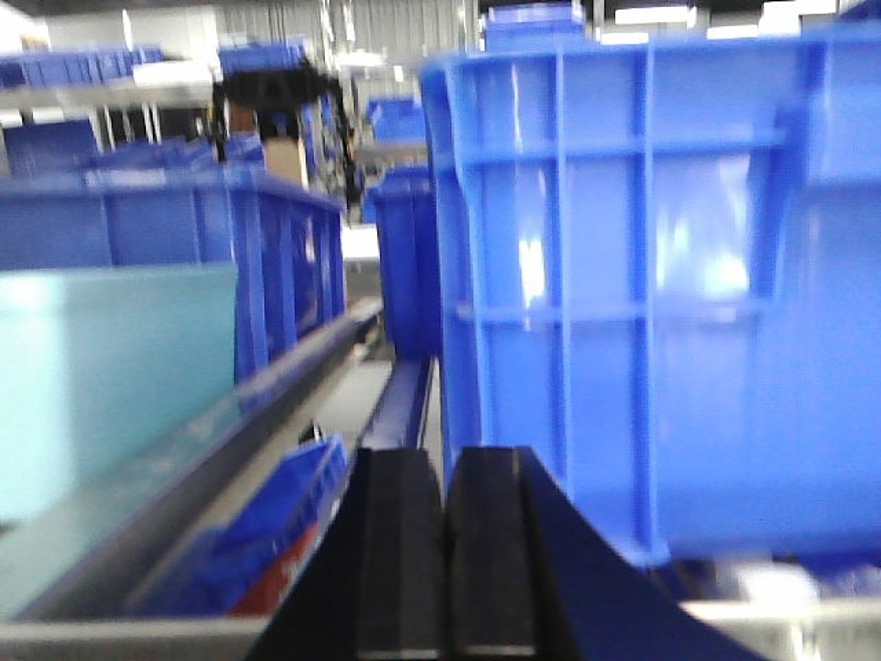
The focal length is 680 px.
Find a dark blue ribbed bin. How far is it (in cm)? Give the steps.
Location: (661, 276)
Opposite edges: (651, 44), (651, 562)
Span in the image = 562 − 44 = 518 px
Actual span ≈ 17.5 cm
Distance from the camera = focal length × actual span / span in the image = 680 × 17.5 / 518 = 23.0 cm
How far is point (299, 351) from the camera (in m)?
0.62
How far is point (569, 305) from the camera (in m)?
0.23
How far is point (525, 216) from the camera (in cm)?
22.2
